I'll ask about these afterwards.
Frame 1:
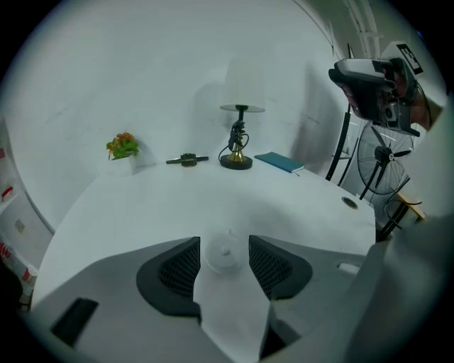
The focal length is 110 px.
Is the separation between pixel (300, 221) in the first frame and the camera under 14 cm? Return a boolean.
False
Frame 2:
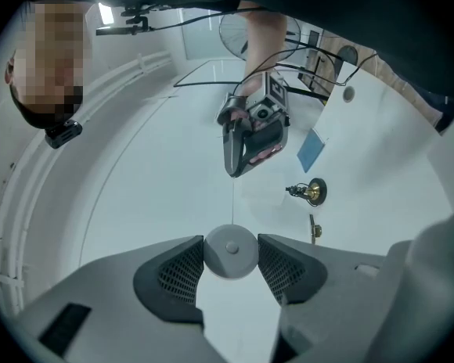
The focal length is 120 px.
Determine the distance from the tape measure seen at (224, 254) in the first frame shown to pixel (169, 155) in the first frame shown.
Measured point to point, the tape measure seen at (224, 254) in the first frame shown and pixel (169, 155) in the first frame shown are 40.8 cm apart.
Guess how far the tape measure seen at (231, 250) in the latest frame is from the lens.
The camera sees the tape measure seen at (231, 250) in the latest frame at a depth of 9.9 cm.
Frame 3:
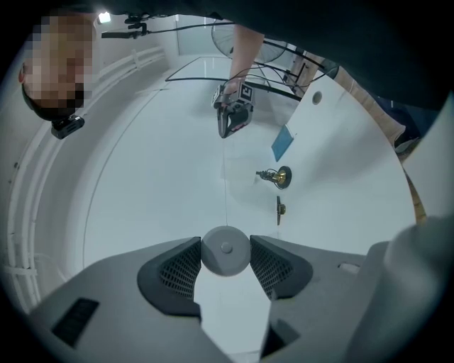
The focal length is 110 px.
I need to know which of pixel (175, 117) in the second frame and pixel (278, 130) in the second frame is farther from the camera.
Between pixel (175, 117) in the second frame and pixel (278, 130) in the second frame, the object deeper in the scene is pixel (175, 117) in the second frame.
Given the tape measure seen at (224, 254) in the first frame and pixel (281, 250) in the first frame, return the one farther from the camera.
Looking at the tape measure seen at (224, 254) in the first frame and pixel (281, 250) in the first frame, the one further back is the tape measure seen at (224, 254) in the first frame.
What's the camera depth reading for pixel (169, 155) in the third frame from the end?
The distance from the camera to pixel (169, 155) in the third frame from the end is 39.7 cm.
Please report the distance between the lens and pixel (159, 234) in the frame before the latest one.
As far as I can tell, pixel (159, 234) in the frame before the latest one is 53.3 cm from the camera.
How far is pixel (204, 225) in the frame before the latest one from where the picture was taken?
Along the camera's viewing axis, pixel (204, 225) in the frame before the latest one is 55.1 cm out.
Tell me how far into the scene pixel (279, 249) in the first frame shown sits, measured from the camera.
The camera sees pixel (279, 249) in the first frame shown at a depth of 6.3 cm.
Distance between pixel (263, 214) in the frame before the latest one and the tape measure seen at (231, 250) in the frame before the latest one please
Going straight from pixel (263, 214) in the frame before the latest one to the tape measure seen at (231, 250) in the frame before the latest one covers 50.6 cm.
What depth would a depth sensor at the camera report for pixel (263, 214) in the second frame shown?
Pixel (263, 214) in the second frame shown sits 56.2 cm from the camera.
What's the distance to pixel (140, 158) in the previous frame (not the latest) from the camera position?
Pixel (140, 158) in the previous frame (not the latest) has a depth from the camera of 78.9 cm.
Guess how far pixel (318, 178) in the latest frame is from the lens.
The distance from the camera to pixel (318, 178) in the latest frame is 34.9 cm.
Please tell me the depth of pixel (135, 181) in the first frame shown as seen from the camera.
From the lens, pixel (135, 181) in the first frame shown is about 27.3 cm away.
